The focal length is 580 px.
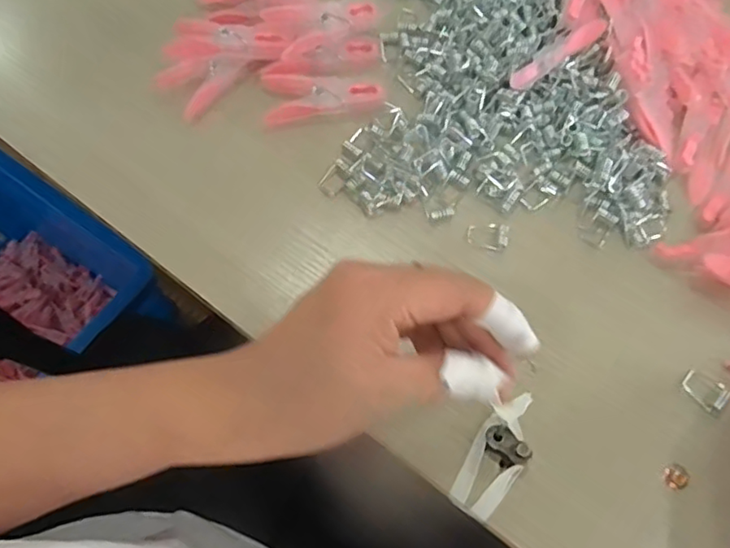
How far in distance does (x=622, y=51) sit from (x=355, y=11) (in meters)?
0.171

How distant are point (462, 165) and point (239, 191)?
0.578 ft

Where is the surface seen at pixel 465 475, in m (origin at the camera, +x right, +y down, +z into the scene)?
(0.049, 0.099, 0.285)

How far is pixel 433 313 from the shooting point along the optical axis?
227 mm

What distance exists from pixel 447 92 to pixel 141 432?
270 millimetres

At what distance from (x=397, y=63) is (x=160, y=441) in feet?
0.924

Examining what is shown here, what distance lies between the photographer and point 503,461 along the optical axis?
0.941ft

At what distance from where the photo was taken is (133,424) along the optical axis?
9.10 inches

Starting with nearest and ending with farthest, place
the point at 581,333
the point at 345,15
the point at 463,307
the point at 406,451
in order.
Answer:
the point at 463,307 → the point at 406,451 → the point at 581,333 → the point at 345,15

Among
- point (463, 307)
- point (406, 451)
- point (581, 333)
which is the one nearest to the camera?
point (463, 307)

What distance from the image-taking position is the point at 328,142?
384 mm

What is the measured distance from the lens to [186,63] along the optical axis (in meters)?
0.367

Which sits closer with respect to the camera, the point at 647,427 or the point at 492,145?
the point at 647,427

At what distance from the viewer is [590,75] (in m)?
0.374

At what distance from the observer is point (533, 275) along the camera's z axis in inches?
13.44

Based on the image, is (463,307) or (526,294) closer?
(463,307)

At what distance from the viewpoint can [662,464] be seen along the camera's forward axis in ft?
0.963

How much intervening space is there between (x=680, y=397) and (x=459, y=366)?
146 millimetres

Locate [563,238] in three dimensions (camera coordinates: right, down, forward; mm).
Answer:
(118, -21, 345)

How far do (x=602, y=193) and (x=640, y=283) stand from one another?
5.7 centimetres

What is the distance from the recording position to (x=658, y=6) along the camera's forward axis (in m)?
0.377

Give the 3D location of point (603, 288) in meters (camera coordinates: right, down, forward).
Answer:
(0.138, 0.008, 0.337)

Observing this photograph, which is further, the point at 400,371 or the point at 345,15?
the point at 345,15
